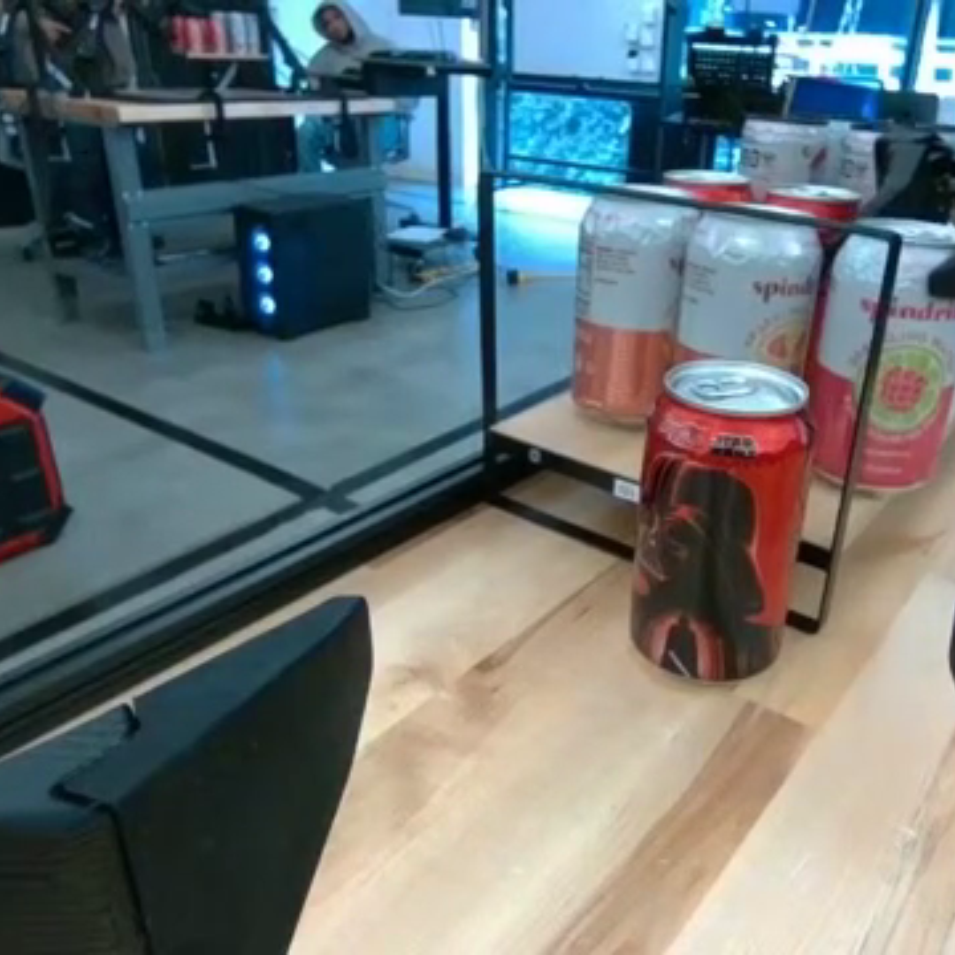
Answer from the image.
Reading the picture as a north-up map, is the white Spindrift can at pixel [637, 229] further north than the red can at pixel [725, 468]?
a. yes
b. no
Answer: a. yes
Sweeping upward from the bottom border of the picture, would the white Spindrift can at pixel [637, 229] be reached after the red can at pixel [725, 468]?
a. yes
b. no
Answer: a. yes
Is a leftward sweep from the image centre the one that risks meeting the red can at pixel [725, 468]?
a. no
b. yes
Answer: a. no
